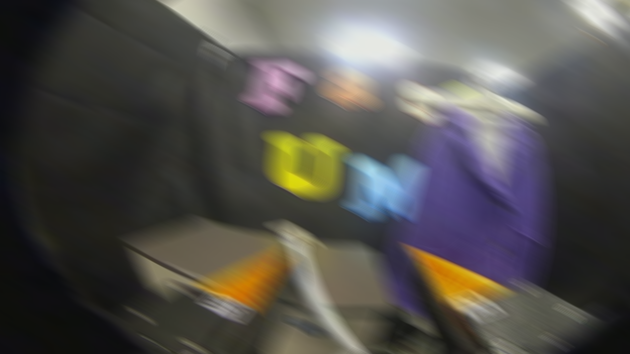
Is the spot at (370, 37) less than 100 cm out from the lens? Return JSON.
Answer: {"estimate": false}
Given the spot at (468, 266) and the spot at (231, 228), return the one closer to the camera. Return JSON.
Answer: {"estimate": "spot at (468, 266)"}
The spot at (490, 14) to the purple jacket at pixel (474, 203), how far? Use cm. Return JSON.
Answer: {"estimate_cm": 260.9}
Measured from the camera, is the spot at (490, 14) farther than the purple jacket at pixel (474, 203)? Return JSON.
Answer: {"estimate": true}
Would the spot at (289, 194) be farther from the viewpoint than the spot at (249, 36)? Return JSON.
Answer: {"estimate": false}
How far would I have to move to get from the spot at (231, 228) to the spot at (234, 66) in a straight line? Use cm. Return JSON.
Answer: {"estimate_cm": 98.4}
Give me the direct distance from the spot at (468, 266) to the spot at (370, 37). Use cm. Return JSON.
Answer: {"estimate_cm": 316.3}
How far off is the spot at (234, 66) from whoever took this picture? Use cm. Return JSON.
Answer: {"estimate_cm": 105.8}
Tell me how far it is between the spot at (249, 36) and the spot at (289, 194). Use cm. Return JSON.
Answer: {"estimate_cm": 227.6}
